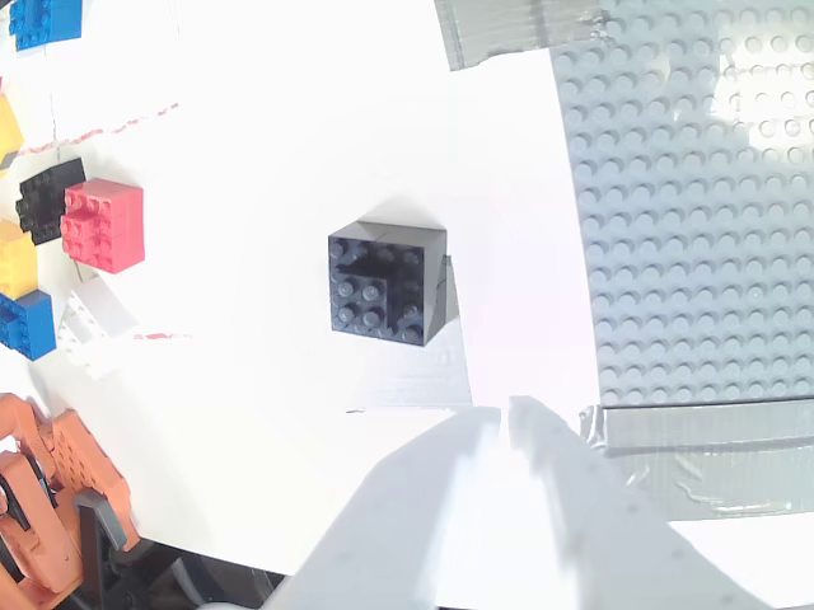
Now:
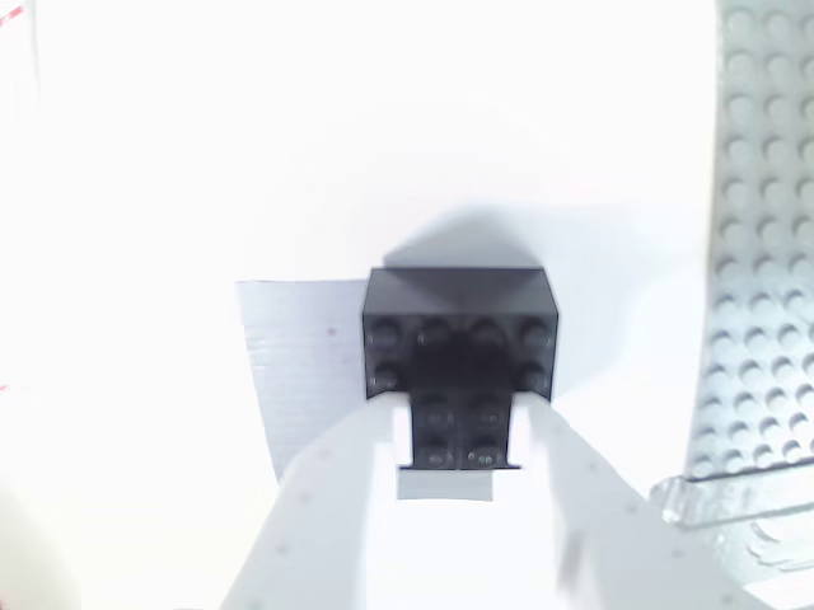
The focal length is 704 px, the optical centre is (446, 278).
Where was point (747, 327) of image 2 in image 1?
[619, 288]
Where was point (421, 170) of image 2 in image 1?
[407, 194]
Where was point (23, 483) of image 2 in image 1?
[175, 413]
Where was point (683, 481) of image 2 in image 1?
[600, 408]
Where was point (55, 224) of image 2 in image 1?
[211, 229]
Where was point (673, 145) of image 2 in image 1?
[545, 169]
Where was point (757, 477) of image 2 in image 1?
[661, 412]
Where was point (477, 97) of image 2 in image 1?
[431, 150]
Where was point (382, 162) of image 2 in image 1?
[386, 190]
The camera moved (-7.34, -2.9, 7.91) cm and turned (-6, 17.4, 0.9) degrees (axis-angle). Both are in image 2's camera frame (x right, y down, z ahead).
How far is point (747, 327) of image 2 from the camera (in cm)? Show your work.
Match in image 1: (619, 288)
Lens distortion: too large to triangulate
Depth: about 13.0 cm
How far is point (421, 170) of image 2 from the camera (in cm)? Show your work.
Match in image 1: (407, 194)
Lens distortion: small
With the camera's turn undone = (407, 194) rotated by (6, -17.4, -0.9) degrees = (176, 112)
Disparity in x = 176 - 421 = -245 px
Pixels from centre = 176 - 446 = -270 px
Depth = (focal length * move right - pixels from centre * move ahead) / disparity = (704 * (-7.34) - (-270) * 7.91) / (-245) = (-5167.36 - (-2135.7)) / (-245) = -3031.66 / (-245) = 12.4 cm
